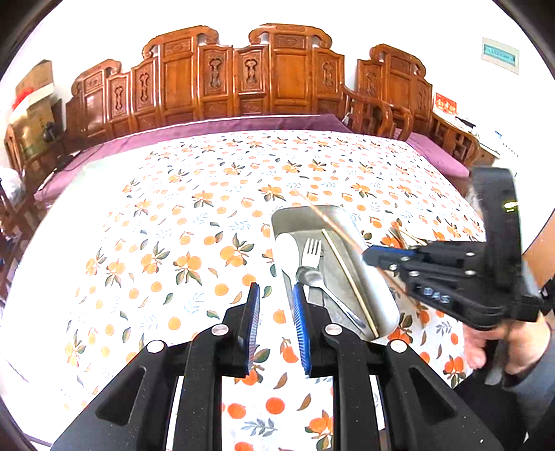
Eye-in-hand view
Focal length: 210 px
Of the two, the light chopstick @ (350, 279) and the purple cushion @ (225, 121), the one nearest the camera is the light chopstick.
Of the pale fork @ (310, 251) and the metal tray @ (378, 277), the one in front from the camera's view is the metal tray.
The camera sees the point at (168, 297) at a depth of 10.4 in.
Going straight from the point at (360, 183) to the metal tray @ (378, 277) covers 11.3 in.
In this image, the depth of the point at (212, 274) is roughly 11.6 in.
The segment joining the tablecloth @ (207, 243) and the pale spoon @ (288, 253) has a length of 5.2 in.
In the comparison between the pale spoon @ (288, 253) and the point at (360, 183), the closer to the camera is the pale spoon @ (288, 253).
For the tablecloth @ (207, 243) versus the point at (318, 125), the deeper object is the point at (318, 125).
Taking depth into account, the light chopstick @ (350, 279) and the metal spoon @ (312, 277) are 2.2 in apart.
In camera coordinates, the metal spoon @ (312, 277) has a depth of 11.4 in.
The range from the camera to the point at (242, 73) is 39.6 in.
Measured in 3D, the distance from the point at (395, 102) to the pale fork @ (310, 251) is 60.1 in.
